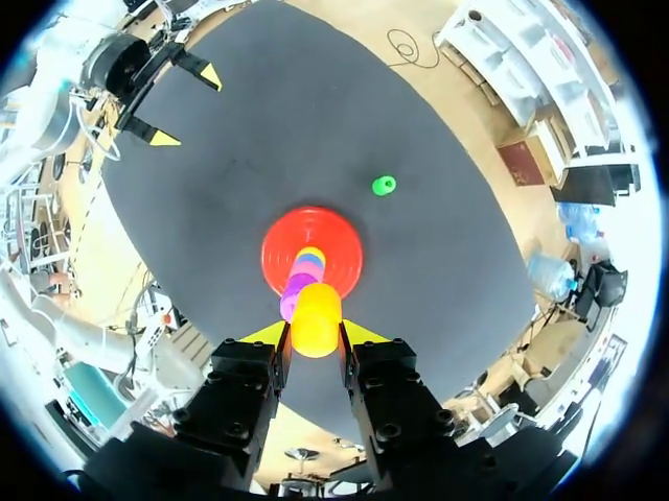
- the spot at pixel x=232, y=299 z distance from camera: 40 cm
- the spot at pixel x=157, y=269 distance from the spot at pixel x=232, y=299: 21 cm
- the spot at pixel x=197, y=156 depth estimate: 36 cm
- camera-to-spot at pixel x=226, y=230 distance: 38 cm
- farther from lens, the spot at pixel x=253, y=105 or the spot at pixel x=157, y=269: the spot at pixel x=157, y=269
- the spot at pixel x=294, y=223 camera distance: 35 cm
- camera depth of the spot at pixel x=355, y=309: 39 cm
